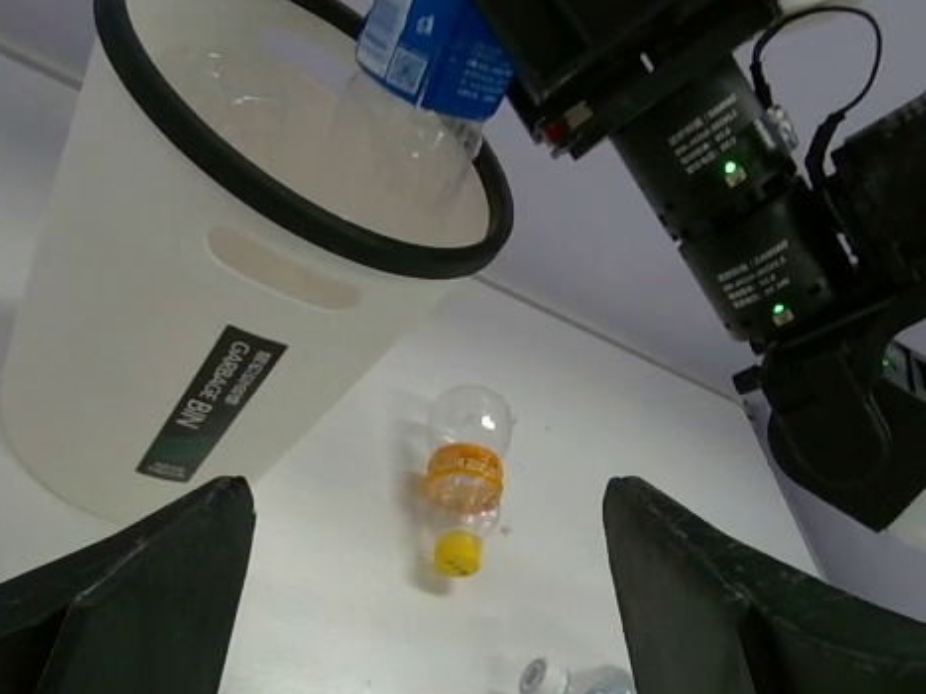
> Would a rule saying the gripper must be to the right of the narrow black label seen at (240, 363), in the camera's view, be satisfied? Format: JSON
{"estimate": "yes"}
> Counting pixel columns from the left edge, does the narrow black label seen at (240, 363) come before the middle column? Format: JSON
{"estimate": "yes"}
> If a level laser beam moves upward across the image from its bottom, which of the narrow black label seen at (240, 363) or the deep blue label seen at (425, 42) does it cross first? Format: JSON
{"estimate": "the narrow black label"}
